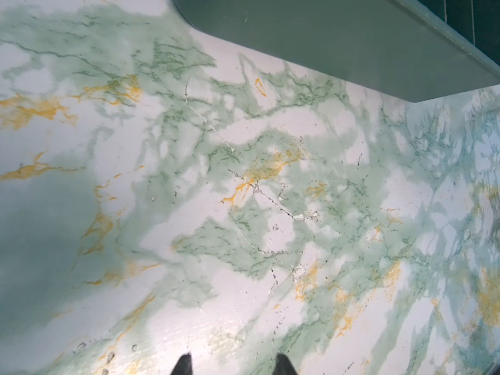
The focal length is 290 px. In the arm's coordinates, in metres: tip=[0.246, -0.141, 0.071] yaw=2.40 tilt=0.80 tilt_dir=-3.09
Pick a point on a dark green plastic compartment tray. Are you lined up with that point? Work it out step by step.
Dark green plastic compartment tray: pixel (414, 29)
Where the gripper would land if it went straight down: (155, 321)
Gap right in the picture ≈ 0.109 m
Gap up in the picture ≈ 0.139 m
Picture right, in the arm's axes = (cos(yaw), sin(yaw)) = (cos(2.40), sin(2.40)) = (-0.737, 0.675)
Picture up, in the arm's axes = (-sin(yaw), cos(yaw)) = (-0.675, -0.737)
Move = gap right * picture right + gap up * picture up = 0.109 * (-0.737, 0.675) + 0.139 * (-0.675, -0.737) = (-0.174, -0.029) m
Goal = tip + move = (0.246, -0.141) + (-0.174, -0.029) = (0.072, -0.170) m
Distance to move = sqrt((-0.174)^2 + (-0.029)^2) = 0.176 m
Lined up (within 0.02 m)? 0.176 >= 0.02, so no
